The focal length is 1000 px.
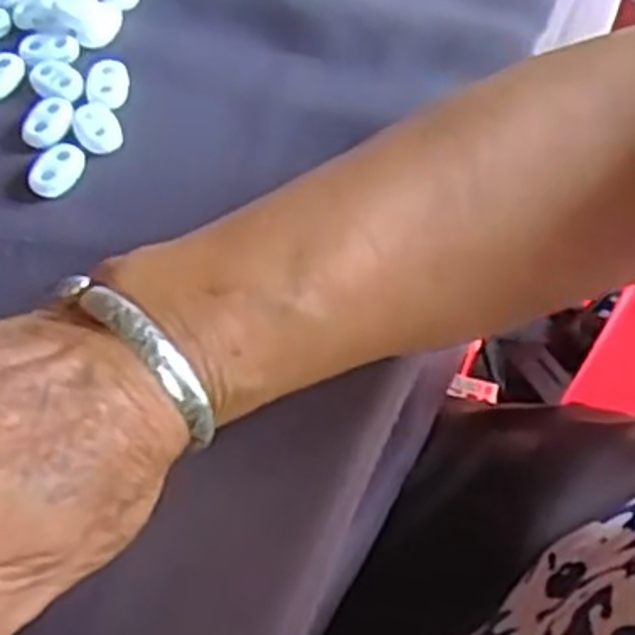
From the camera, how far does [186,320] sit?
25.1cm

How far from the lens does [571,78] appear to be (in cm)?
29.8

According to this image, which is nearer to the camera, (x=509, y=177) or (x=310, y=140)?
(x=509, y=177)

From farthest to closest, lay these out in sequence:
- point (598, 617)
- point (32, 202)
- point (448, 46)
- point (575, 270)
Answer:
point (448, 46)
point (32, 202)
point (575, 270)
point (598, 617)

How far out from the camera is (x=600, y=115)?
29.1 cm

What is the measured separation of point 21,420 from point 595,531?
0.655 feet

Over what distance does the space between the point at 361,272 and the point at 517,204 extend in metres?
0.053

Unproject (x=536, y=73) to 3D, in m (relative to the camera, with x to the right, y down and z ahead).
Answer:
(0.064, -0.071, 0.299)

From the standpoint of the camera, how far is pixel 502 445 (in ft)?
1.341

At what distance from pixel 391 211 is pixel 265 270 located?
0.041m

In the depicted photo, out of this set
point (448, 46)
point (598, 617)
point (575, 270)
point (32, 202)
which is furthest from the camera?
point (448, 46)

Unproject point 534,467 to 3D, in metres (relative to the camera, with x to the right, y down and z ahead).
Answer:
(0.086, 0.060, 0.401)

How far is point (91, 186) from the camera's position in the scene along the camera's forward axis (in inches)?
13.83

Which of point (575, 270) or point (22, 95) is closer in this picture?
point (575, 270)

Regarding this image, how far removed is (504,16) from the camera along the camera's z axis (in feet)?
1.298

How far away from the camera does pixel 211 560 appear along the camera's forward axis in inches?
10.90

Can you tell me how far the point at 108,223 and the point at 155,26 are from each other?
0.316ft

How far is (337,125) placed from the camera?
364 mm

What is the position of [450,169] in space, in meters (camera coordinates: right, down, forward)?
(0.037, -0.042, 0.285)

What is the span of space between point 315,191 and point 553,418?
181 mm

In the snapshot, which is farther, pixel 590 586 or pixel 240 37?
pixel 240 37

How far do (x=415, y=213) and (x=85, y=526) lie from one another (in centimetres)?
12.6

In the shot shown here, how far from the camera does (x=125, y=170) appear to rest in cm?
35.5
